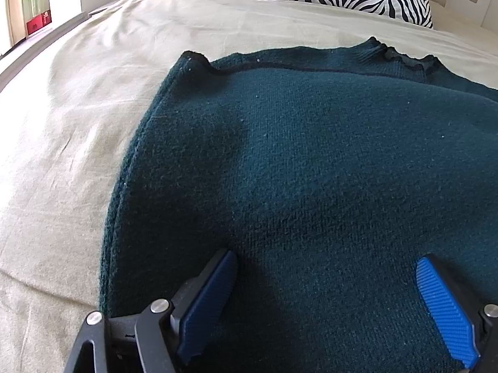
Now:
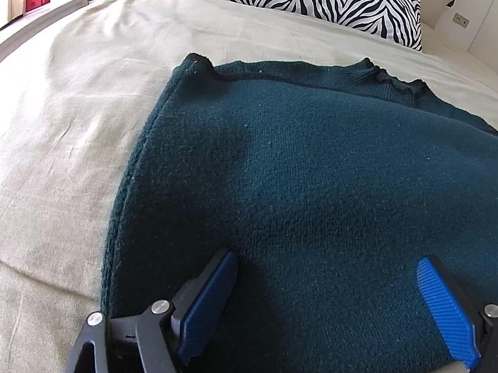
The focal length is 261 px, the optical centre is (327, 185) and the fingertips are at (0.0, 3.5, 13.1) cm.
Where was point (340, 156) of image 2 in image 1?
[342, 142]
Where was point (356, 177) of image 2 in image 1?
[359, 165]
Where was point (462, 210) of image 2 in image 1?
[484, 192]
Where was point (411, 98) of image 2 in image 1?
[423, 74]
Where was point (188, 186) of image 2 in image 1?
[181, 188]
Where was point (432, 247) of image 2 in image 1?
[450, 236]
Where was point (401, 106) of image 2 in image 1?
[411, 82]
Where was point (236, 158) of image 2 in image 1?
[230, 155]
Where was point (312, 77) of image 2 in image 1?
[315, 61]
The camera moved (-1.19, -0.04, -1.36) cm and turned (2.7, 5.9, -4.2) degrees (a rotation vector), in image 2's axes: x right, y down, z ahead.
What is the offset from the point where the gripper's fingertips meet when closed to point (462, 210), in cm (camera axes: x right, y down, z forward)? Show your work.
In image 1: (484, 192)
Lens distortion: too large to triangulate
Depth: about 16.5 cm
Right of the camera: about 9.5 cm
Down from the camera: about 1.8 cm
From the fingertips = (right, down, depth) - fingertips = (9.5, 1.8, 16.5) - (0.0, 3.5, 13.1) = (9.5, -1.7, 3.4) cm
Between the fingers? no
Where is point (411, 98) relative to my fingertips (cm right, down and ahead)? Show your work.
In image 1: (423, 74)
Lens distortion: too large to triangulate
Depth: about 29.8 cm
Right of the camera: about 10.4 cm
Down from the camera: about -10.7 cm
From the fingertips = (right, down, depth) - fingertips = (10.4, -10.7, 29.8) - (0.0, 3.5, 13.1) = (10.4, -14.2, 16.7) cm
Between the fingers? no
